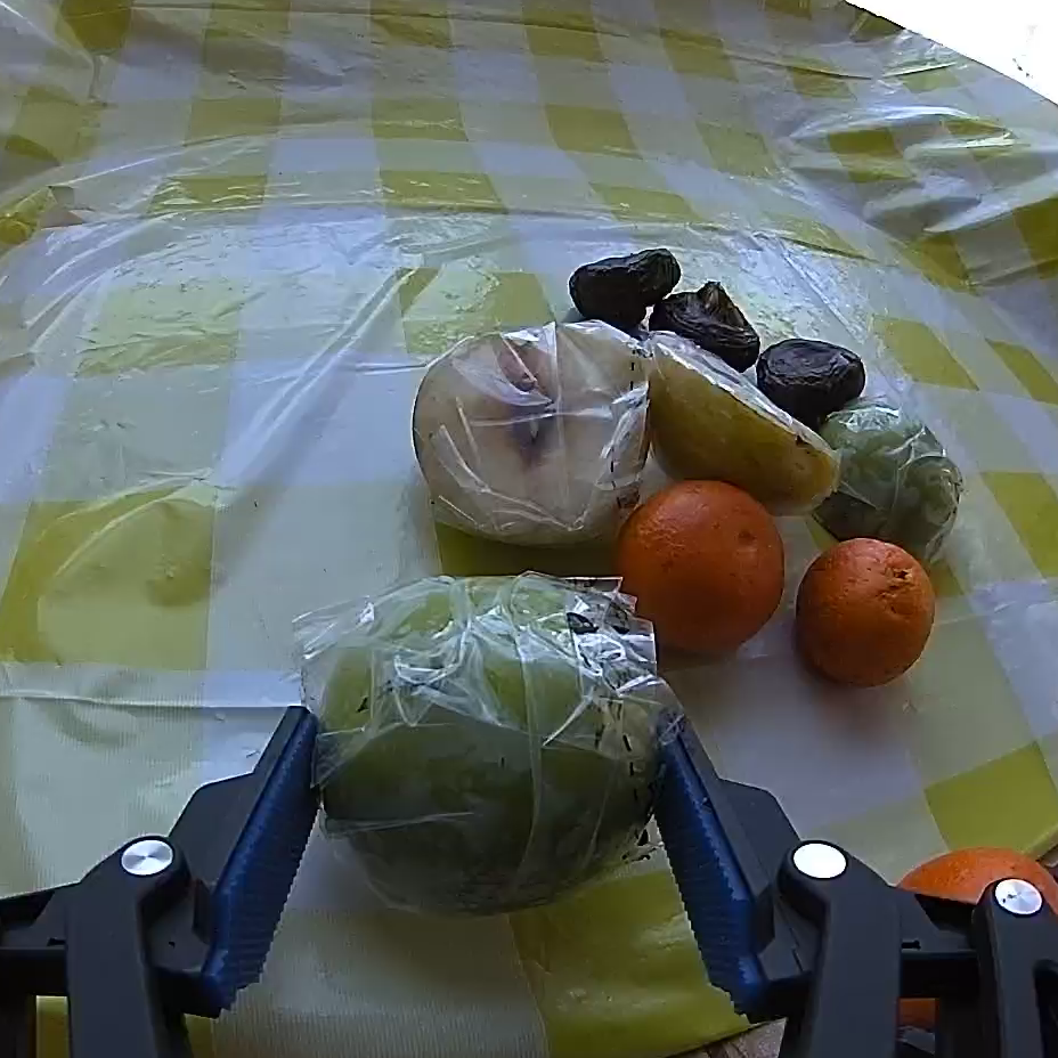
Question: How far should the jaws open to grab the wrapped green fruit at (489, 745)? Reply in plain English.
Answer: Edge to edge, the wrapped green fruit at (489, 745) spans 5.7cm.

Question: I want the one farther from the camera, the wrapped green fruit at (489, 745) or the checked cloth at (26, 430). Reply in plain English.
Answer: Of the wrapped green fruit at (489, 745) and the checked cloth at (26, 430), the more distant from the viewpoint is the checked cloth.

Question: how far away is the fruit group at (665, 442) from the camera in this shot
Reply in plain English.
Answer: The depth of the fruit group at (665, 442) is 16.6cm.

